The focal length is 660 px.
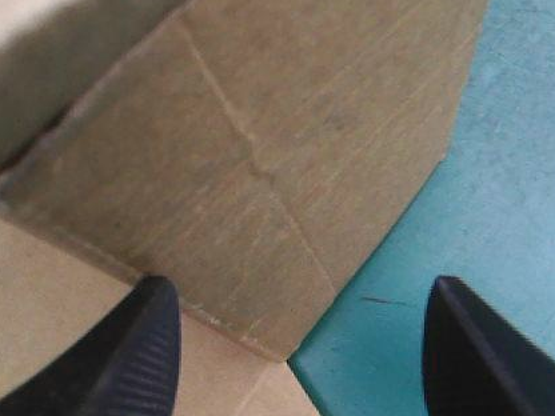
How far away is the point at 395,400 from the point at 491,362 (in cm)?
15.8

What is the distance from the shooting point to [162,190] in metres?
0.103

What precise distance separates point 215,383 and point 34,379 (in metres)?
0.173

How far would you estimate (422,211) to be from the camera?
9.62 inches

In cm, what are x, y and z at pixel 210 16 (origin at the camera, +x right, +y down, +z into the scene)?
(-0.9, -2.5, 8.3)

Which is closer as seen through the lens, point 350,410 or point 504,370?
point 504,370

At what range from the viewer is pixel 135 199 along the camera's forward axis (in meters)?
0.100

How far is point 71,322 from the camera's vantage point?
0.271 m

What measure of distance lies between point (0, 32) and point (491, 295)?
0.671ft

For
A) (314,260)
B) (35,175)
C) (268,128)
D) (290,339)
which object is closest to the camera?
(35,175)

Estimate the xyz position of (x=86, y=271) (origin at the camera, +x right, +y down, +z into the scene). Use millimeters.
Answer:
(-78, 25, 273)

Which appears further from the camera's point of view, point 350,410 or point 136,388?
point 350,410

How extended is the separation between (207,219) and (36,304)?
18.1 centimetres

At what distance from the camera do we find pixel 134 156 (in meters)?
0.092

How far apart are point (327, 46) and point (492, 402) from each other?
6.0cm

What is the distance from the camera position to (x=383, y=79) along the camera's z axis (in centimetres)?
13.7

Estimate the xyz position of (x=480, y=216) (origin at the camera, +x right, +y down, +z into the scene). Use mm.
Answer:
(74, 3, 240)

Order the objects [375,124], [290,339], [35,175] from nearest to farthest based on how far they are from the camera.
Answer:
[35,175], [375,124], [290,339]

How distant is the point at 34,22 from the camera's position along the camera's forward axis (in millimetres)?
68

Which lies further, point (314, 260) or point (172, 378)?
point (314, 260)

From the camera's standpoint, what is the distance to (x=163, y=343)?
0.112m

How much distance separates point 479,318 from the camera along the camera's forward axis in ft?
0.335
